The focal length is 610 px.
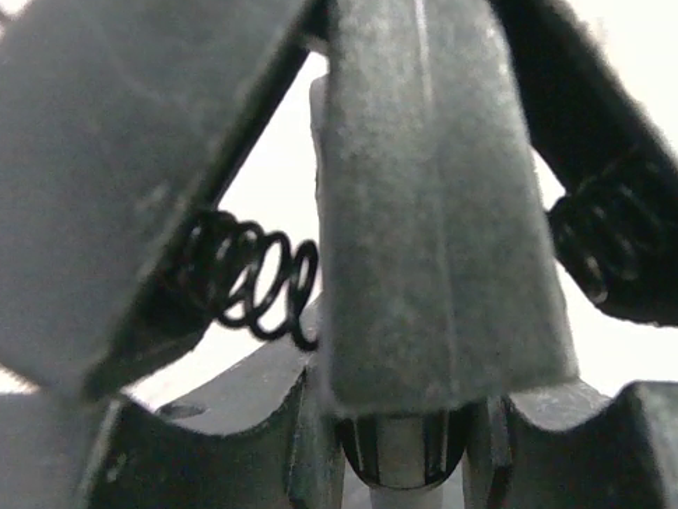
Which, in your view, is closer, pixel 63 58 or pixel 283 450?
pixel 63 58

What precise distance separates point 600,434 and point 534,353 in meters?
0.011

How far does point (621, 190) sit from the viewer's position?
5.4 centimetres

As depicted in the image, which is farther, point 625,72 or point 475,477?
point 475,477

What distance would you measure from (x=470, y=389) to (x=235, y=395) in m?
0.043

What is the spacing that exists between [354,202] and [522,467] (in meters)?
0.032

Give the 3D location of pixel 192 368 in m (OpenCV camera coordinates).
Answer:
(-0.058, 0.046, 0.255)

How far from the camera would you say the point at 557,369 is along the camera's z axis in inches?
1.95

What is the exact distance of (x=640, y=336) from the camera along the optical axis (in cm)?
28.5

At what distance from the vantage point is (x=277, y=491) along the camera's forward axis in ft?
0.233

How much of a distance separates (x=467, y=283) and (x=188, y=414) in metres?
0.040

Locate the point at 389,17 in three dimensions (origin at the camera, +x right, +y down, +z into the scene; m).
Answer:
(0.005, -0.021, 0.053)

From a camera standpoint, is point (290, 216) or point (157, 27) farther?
point (290, 216)

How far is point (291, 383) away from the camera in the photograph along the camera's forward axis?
0.289ft

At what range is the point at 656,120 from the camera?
4.6 cm

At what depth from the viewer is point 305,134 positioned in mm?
331

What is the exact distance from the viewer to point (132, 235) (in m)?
0.049

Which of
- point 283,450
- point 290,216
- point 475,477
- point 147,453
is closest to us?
point 147,453

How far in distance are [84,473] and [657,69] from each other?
0.050m

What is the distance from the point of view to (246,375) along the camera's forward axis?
3.67 inches

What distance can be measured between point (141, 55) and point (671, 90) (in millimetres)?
43

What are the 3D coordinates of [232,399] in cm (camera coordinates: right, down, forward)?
(-1.3, 1.9, 8.2)

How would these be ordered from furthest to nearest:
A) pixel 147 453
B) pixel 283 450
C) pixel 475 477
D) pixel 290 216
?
1. pixel 290 216
2. pixel 475 477
3. pixel 283 450
4. pixel 147 453
